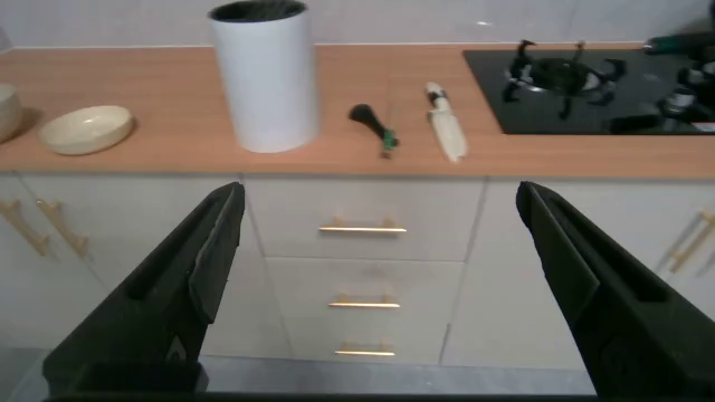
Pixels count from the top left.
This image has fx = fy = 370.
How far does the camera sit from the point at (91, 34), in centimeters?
101
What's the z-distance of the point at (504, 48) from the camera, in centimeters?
93
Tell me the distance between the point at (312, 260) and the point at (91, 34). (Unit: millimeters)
922
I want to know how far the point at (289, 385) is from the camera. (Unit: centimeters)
103
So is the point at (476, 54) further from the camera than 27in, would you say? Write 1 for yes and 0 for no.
1
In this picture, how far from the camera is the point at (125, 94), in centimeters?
75
